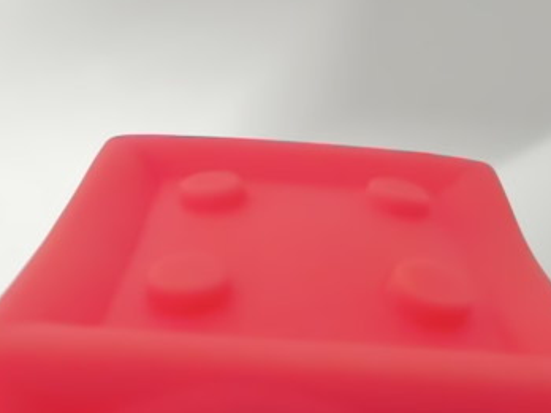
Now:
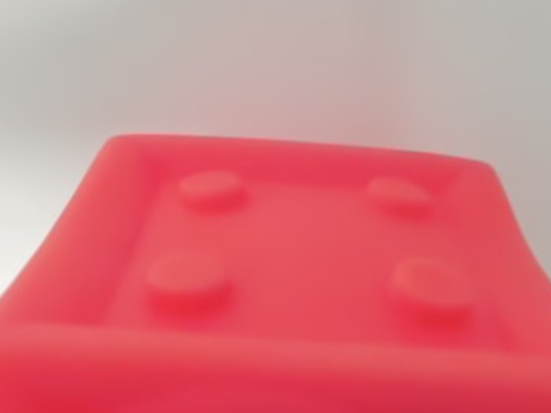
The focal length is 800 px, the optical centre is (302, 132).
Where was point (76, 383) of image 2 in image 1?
moved
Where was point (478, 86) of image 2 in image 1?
[422, 85]
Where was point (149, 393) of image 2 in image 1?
moved
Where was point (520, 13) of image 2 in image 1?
[449, 36]
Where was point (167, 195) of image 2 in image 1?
moved
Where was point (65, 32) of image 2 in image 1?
[141, 45]
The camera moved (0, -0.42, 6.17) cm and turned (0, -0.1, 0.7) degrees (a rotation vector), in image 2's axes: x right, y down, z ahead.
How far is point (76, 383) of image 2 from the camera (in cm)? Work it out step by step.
Match in image 1: it moved, so can't triangulate
Estimated depth ≈ 6.6 cm
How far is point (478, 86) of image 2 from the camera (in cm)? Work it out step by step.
Match in image 1: (422, 85)
Lens distortion: small
Corrected for the turn = (422, 85) rotated by (0, 0.1, -0.7) degrees = (423, 84)
Parallax in x = 423 - 478 = -55 px
Pixels from centre = 423 - 302 = 121 px
Depth = (focal length · move right - pixels from centre · move ahead) / parallax = (800 · 0 - 121 · 6.17) / (-55) = (0 - 746.57) / (-55) = -746.57 / (-55) = 13.6 cm
